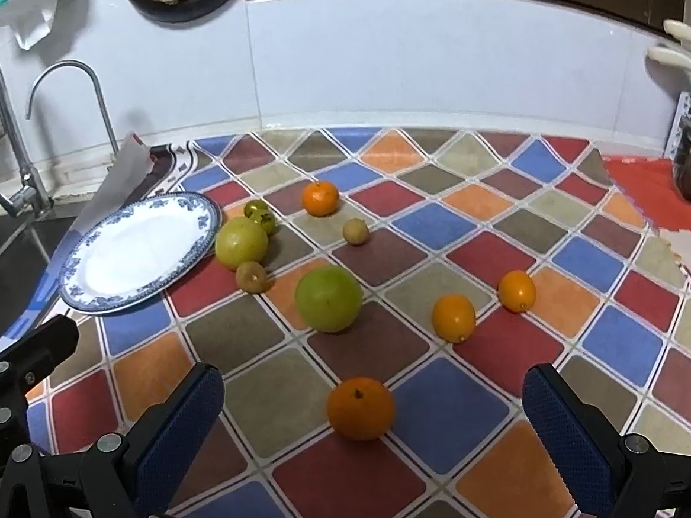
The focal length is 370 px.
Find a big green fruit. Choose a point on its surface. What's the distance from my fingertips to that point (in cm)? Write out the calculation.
Where the fingertips would meet: at (376, 357), depth: about 12.9 cm
Big green fruit: at (326, 293), depth: about 25.7 cm
Ahead = object depth - fingertip depth = 25.7 - 12.9 = 12.8 cm
Right of the fingertips: about -3.4 cm
Down from the fingertips: about -1.0 cm
Distance = sqrt(ahead^2 + right^2 + down^2) = sqrt(12.8^2 + (-3.4)^2 + (-1.0)^2) = 13.3 cm
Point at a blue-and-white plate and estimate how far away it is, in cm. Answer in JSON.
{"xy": [145, 245], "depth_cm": 36.9}
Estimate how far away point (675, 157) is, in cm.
47.6
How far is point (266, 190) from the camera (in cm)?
45.5
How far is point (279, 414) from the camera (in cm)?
22.3
